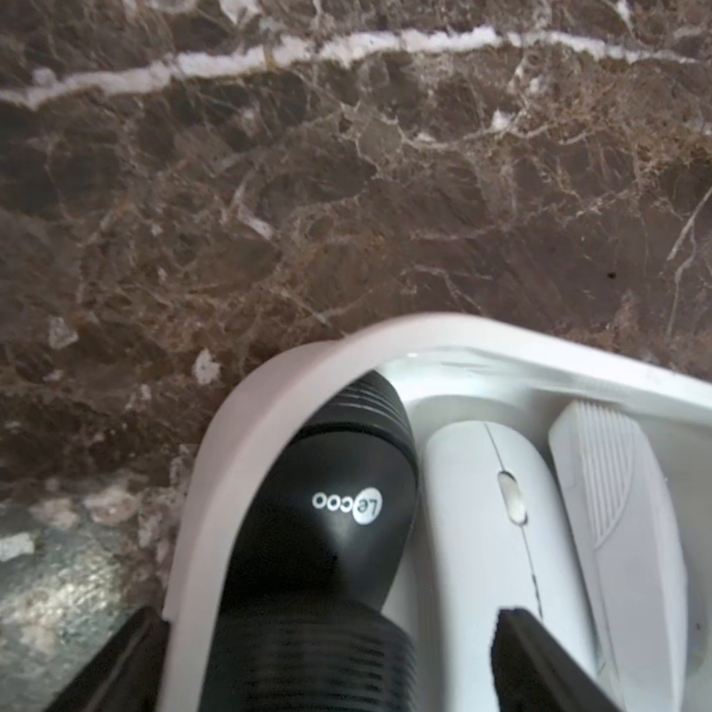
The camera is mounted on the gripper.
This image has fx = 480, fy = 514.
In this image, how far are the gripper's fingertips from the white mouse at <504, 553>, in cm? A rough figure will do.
About 6 cm
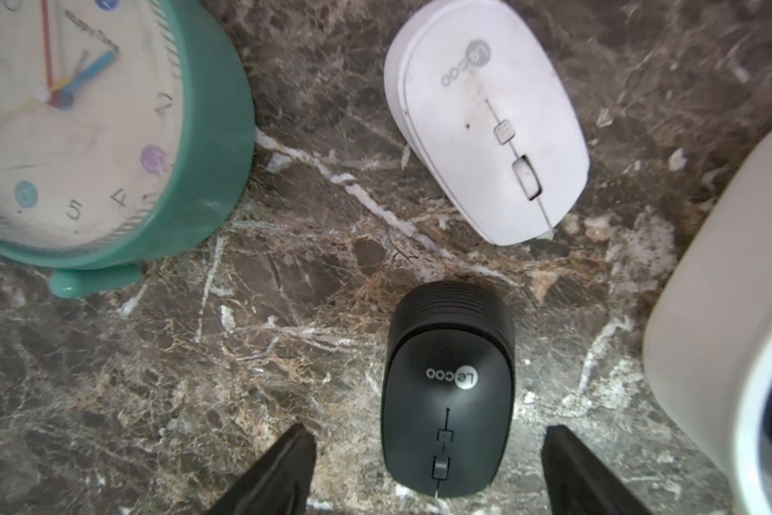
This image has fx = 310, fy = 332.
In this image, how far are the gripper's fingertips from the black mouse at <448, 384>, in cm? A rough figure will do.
About 3 cm
